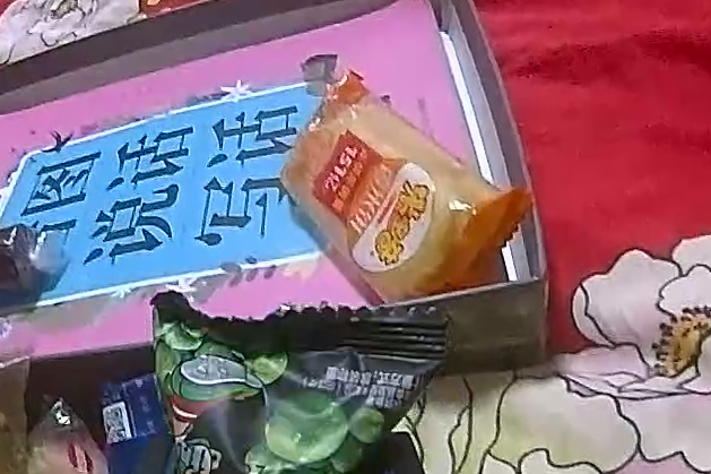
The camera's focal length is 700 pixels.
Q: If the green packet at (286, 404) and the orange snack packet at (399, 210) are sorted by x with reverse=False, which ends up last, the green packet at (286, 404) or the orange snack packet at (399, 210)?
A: the orange snack packet
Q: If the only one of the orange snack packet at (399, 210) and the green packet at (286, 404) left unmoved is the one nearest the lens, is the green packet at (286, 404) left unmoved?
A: yes
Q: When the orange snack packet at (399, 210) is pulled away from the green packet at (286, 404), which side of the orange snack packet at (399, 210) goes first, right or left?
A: right
